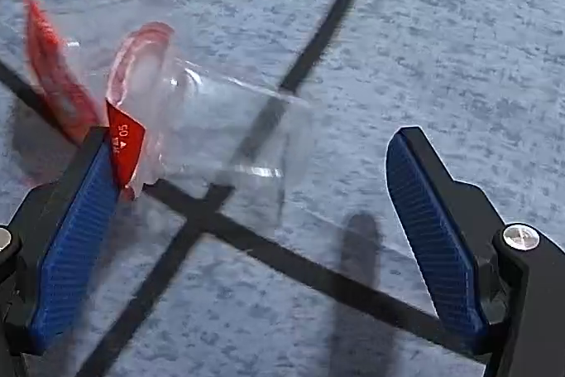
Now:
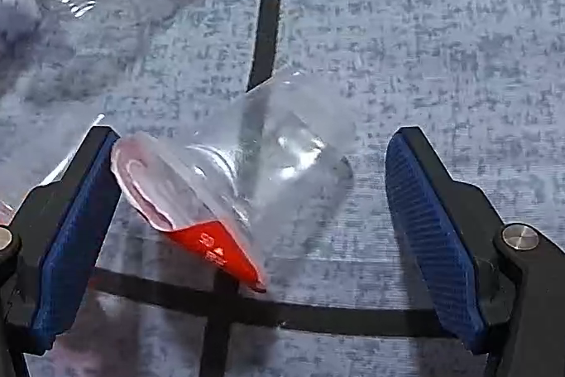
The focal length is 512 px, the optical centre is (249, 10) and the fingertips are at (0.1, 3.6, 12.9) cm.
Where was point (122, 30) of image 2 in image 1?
out of view
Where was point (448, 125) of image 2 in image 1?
[448, 152]
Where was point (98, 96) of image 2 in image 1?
[168, 3]
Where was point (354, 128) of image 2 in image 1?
[374, 119]
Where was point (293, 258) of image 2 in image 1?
[280, 201]
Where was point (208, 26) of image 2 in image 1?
out of view
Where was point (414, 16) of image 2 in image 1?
[456, 59]
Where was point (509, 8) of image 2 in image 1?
[532, 87]
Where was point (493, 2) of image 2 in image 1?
[522, 77]
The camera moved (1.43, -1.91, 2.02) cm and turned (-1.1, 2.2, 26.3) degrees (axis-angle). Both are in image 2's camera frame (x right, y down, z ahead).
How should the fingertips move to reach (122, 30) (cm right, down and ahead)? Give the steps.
Match in image 1: out of view, so can't triangulate
Depth by eye ~ 17.0 cm
Right of the camera = (x - centre x) * depth / focal length = (122 - 249) * 17.0 / 512 = -4.2 cm
Down from the camera = (y - centre y) * depth / focal length = (30 - 10) * 17.0 / 512 = 0.7 cm
From the fingertips = (right, down, depth) - fingertips = (-4.2, 0.7, 17.0) - (0.1, 3.6, 12.9) = (-4.3, -2.9, 4.1) cm
Would closing now pinch that exact spot? no
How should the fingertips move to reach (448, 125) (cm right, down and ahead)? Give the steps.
Match in image 1: (448, 152)
Lens distortion: large, but it mostly cancels out here
Without the rotation = (448, 152) rotated by (1.1, -2.2, -26.3) degrees = (465, 43)
Parallax in y = 43 - 125 = -82 px
Pixels from centre = 43 - 10 = 33 px
Depth = (focal length * move down - pixels from centre * move ahead) / parallax = (512 * (-1.91) - 33 * 2.02) / (-82) = (-977.92 - 66.66) / (-82) = -1044.58 / (-82) = 12.7 cm
Right of the camera ~ 5.3 cm
Down from the camera ~ 3.1 cm
From the fingertips = (right, down, depth) - fingertips = (5.3, 3.1, 12.7) - (0.1, 3.6, 12.9) = (5.2, -0.5, -0.2) cm
Would closing now pinch that exact spot? no
